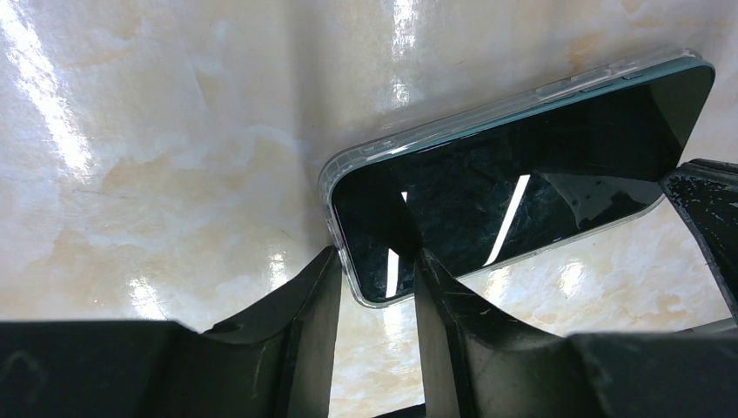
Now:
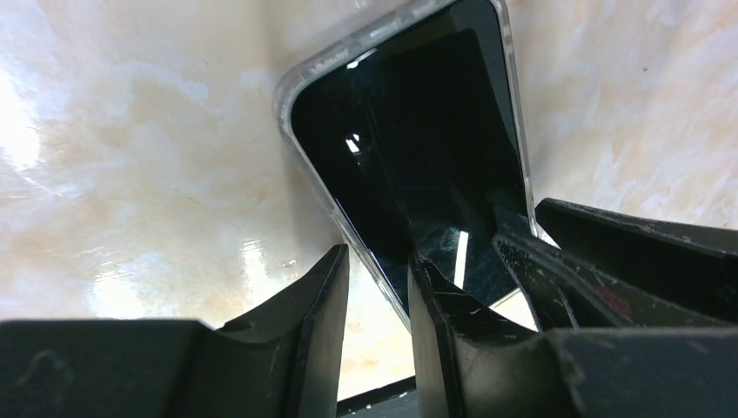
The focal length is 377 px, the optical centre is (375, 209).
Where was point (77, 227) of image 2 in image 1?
[193, 252]
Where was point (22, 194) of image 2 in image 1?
[159, 225]
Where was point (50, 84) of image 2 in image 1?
[195, 142]
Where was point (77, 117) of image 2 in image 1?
[209, 167]
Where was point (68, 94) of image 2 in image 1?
[206, 150]
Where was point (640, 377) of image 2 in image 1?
on the gripper
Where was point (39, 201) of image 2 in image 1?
[170, 231]
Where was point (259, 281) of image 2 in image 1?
hidden
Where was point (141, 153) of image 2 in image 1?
[251, 195]
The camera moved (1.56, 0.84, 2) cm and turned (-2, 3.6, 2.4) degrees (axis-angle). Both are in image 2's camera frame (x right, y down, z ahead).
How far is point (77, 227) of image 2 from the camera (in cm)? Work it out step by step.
In image 1: (193, 252)
Lens distortion: small
Without the rotation = (193, 252) rotated by (2, -3.6, -2.4) degrees = (165, 248)
Disparity in x = 165 - 77 = 88 px
Pixels from centre = 165 - 375 = -210 px
Depth = (focal length * move right - pixels from centre * move ahead) / disparity = (377 * 1.56 - (-210) * 2) / 88 = (588.12 - (-420)) / 88 = 1008.12 / 88 = 11.5 cm
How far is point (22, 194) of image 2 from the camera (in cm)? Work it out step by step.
In image 1: (159, 225)
Lens distortion: small
Without the rotation = (159, 225) rotated by (2, -3.6, -2.4) degrees = (127, 222)
Disparity in x = 127 - 22 = 105 px
Pixels from centre = 127 - 375 = -248 px
Depth = (focal length * move right - pixels from centre * move ahead) / disparity = (377 * 1.56 - (-248) * 2) / 105 = (588.12 - (-496)) / 105 = 1084.12 / 105 = 10.3 cm
